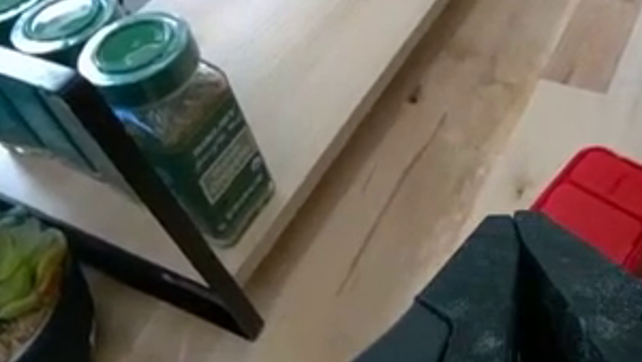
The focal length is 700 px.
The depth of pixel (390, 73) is 40.9 centimetres.
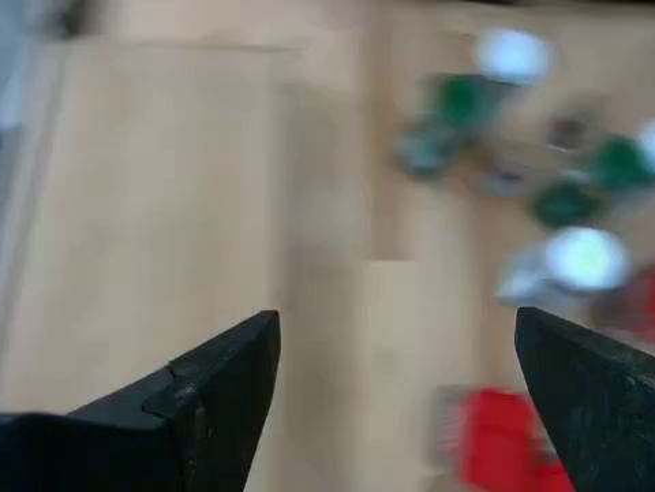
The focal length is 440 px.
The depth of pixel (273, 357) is 10.0 centimetres.
